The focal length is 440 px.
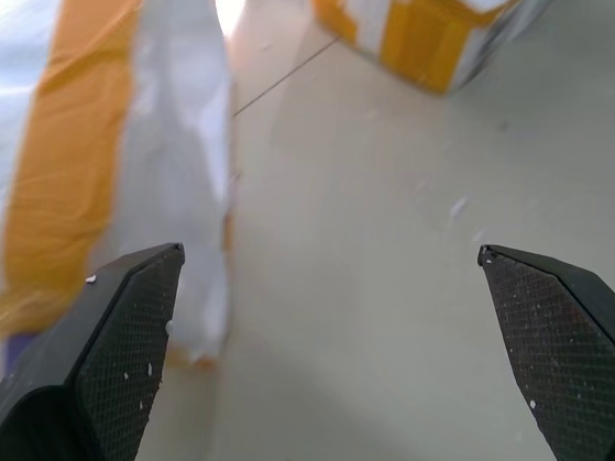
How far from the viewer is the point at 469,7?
0.276m

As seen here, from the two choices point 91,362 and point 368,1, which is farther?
point 368,1

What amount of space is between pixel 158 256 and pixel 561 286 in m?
0.077

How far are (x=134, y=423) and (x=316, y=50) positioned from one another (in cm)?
37.5

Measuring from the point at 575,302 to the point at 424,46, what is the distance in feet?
0.969

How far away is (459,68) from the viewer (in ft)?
1.071

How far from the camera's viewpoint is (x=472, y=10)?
278mm

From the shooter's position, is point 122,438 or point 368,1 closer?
point 122,438

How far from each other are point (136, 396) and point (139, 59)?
15.5cm

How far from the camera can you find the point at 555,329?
7.7 cm

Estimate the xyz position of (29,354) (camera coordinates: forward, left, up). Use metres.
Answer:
(0.060, 0.039, -0.018)

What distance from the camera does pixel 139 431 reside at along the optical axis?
2.92 inches

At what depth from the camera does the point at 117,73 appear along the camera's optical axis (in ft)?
0.565

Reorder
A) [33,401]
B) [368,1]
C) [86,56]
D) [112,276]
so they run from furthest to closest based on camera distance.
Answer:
1. [368,1]
2. [86,56]
3. [112,276]
4. [33,401]

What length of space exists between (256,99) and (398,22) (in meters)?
0.129

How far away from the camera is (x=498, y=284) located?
0.323 ft

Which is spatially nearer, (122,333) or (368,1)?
(122,333)

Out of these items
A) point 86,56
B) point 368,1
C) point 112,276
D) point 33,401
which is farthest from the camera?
point 368,1

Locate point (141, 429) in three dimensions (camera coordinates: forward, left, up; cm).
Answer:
(7.5, 2.9, -3.5)

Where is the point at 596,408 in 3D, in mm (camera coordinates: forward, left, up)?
(66, -43, -27)

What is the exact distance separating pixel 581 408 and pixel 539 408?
0.47 inches

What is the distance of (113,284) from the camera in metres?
0.073

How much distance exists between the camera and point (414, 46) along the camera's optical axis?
1.083 ft
